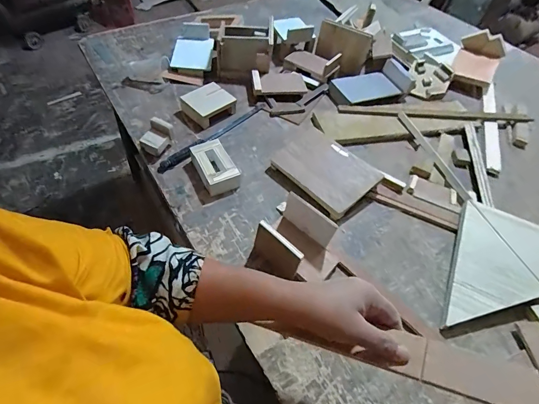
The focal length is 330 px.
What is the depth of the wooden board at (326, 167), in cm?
65.3
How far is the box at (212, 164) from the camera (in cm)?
65.6
